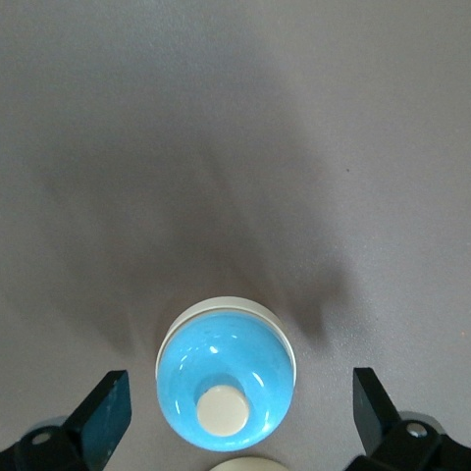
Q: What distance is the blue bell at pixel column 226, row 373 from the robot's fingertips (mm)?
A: 23
